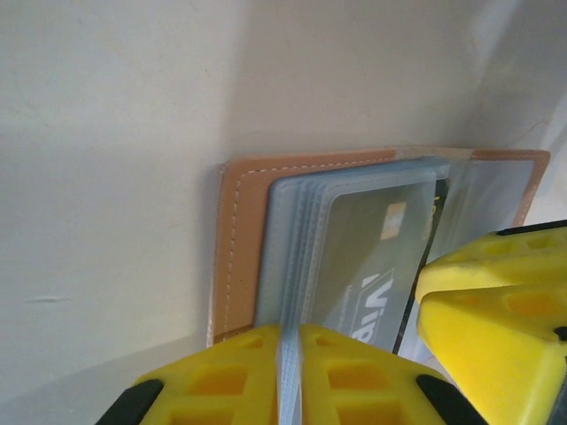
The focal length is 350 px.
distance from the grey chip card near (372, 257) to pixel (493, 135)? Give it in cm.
Estimated: 8.9 cm.
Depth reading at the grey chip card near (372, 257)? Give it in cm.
I'd say 10.4 cm.
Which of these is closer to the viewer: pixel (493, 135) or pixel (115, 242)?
Pixel (115, 242) is nearer.
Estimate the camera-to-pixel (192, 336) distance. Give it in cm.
The depth is 9.0 cm.
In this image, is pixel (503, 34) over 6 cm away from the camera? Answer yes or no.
Yes
